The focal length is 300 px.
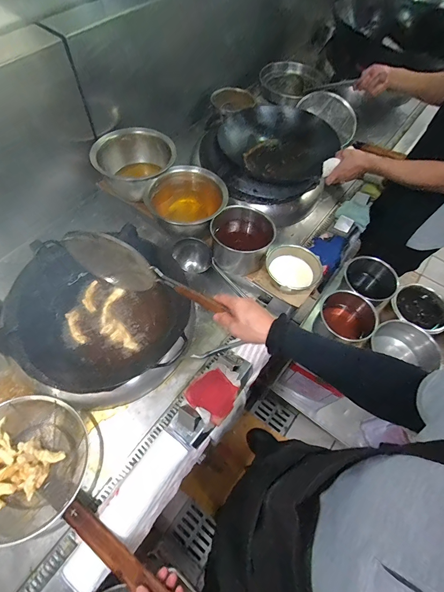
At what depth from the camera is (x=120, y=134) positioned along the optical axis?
1040 mm

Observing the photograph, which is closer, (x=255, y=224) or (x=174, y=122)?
(x=255, y=224)

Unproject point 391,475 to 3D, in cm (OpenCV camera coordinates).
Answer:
(15.8, 16.9, 28.8)

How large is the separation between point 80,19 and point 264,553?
5.017 ft

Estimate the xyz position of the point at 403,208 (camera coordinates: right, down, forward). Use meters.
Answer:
(0.623, -0.300, 1.063)

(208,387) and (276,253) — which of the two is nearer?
(208,387)

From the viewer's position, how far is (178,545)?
48.00 inches

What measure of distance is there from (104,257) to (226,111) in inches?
32.52

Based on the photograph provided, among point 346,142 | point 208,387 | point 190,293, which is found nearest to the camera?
point 190,293

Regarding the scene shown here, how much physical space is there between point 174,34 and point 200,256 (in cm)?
102.0

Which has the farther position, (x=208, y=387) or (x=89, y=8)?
(x=89, y=8)

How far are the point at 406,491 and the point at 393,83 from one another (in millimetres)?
1380

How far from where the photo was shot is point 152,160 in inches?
44.34

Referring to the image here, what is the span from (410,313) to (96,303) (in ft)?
3.001

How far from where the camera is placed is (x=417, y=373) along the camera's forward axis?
47.9cm

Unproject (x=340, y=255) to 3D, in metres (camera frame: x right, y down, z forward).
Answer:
(0.420, -0.145, 1.093)

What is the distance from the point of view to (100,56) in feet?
3.032

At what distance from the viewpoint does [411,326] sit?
2.753ft

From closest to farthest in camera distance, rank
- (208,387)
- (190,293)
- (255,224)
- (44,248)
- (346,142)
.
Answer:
(190,293) → (208,387) → (44,248) → (255,224) → (346,142)

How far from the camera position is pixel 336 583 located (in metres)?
0.264

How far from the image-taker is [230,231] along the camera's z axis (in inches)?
39.59

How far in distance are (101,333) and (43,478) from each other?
35.7cm

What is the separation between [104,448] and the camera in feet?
2.563
